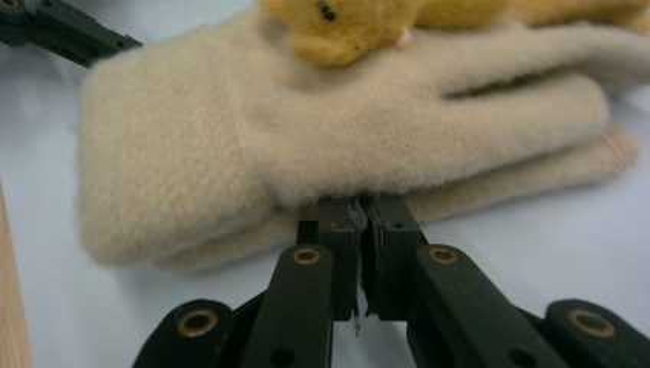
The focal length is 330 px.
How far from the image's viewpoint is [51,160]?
14.6 centimetres

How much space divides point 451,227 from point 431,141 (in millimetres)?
28

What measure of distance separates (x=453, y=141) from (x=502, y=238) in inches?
1.31

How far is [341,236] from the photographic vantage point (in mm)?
75

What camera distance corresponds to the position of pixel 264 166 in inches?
3.34

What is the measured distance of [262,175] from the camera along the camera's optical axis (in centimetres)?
8.5

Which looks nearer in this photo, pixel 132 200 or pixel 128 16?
pixel 132 200

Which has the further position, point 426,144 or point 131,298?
point 131,298

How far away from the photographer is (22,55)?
18.1 centimetres

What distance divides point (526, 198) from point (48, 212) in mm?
176

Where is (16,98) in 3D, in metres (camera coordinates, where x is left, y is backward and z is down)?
(0.154, -0.165, -0.042)

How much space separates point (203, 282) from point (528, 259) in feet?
0.31

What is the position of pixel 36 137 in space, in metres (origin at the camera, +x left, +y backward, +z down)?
(0.133, -0.152, -0.021)

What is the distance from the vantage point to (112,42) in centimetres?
14.1

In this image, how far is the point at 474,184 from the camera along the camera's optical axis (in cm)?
10.0

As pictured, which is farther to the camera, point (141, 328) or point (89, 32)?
point (89, 32)

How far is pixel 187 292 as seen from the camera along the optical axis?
98 millimetres

